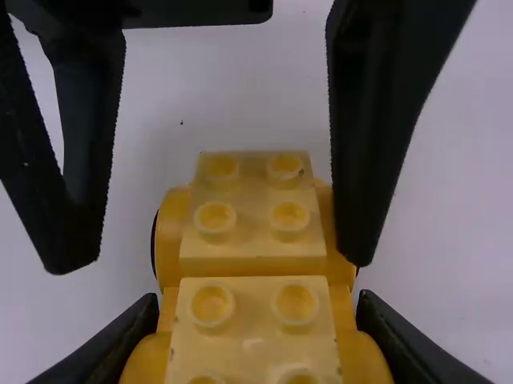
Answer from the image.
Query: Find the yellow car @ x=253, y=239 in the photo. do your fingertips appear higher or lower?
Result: lower
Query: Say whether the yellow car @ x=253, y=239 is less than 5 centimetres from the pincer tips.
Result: yes
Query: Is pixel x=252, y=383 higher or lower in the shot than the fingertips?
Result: lower
